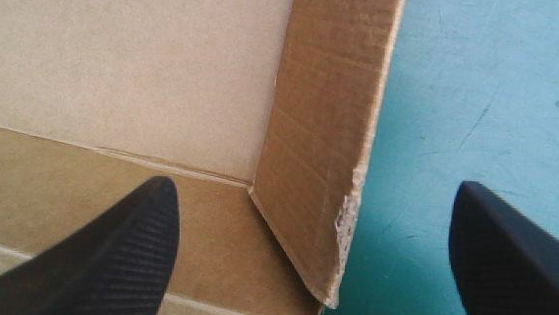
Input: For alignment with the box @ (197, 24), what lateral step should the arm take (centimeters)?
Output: left 6.4
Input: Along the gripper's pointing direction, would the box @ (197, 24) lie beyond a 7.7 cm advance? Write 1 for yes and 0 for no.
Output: 1
